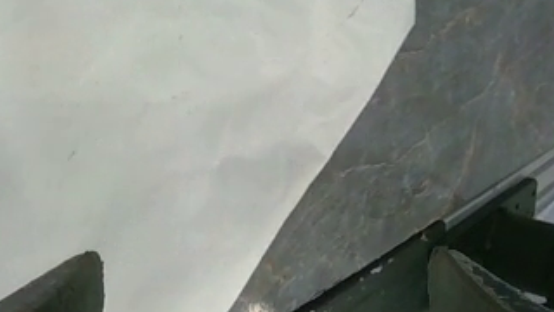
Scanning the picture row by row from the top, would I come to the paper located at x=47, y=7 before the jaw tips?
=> Yes.
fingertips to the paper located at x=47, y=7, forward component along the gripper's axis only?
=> 120 millimeters.
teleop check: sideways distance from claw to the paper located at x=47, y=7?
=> Left: 78 millimeters.
